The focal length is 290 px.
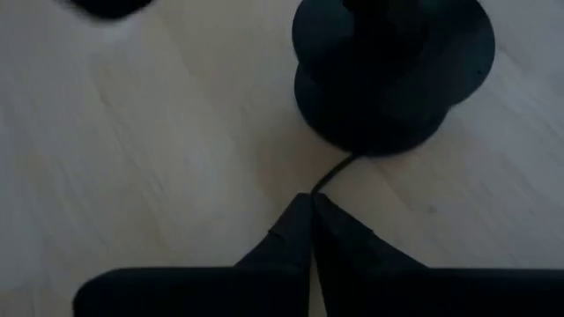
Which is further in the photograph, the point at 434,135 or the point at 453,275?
the point at 434,135

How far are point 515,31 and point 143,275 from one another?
0.498 ft

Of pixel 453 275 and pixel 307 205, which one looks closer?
pixel 453 275

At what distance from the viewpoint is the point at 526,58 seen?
0.111m

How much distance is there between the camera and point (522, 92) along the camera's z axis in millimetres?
107

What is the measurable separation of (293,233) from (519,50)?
11.6 cm

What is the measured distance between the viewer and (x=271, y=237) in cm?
7.3

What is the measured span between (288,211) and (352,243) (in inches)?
1.02

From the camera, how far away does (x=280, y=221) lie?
8.1 centimetres

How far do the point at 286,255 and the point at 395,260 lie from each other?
0.023 m

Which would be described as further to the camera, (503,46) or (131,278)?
(503,46)

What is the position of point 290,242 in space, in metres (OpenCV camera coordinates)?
(0.001, 0.020, 0.069)

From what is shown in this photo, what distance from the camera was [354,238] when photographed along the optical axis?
0.234ft

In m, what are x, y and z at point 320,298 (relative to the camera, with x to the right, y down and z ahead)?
(0.011, 0.042, 0.087)

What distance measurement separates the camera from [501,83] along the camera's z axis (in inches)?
4.25

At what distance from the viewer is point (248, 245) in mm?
92

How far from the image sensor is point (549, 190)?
0.095 m
